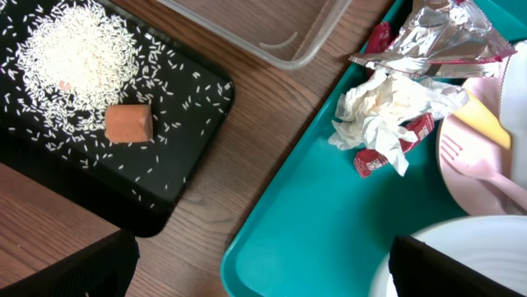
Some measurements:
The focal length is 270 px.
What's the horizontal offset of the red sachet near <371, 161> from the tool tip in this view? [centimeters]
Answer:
10.5 centimeters to the right.
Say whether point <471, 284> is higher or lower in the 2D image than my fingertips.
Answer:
Lower.
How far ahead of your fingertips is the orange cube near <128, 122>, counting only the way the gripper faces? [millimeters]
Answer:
173 millimeters.
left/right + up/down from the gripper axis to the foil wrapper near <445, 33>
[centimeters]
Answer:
15.3 centimeters to the right, 6.1 centimeters up.
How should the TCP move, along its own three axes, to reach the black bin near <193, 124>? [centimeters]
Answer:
7.3 centimeters to the left, 2.8 centimeters down, 19.2 centimeters forward.
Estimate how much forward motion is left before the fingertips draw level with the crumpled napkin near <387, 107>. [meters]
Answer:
0.131 meters.
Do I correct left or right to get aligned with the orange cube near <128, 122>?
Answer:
Left.
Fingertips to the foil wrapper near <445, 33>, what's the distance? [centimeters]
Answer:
23.8 centimeters.
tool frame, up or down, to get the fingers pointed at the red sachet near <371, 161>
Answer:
Down.
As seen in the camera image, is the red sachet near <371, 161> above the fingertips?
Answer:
Yes.
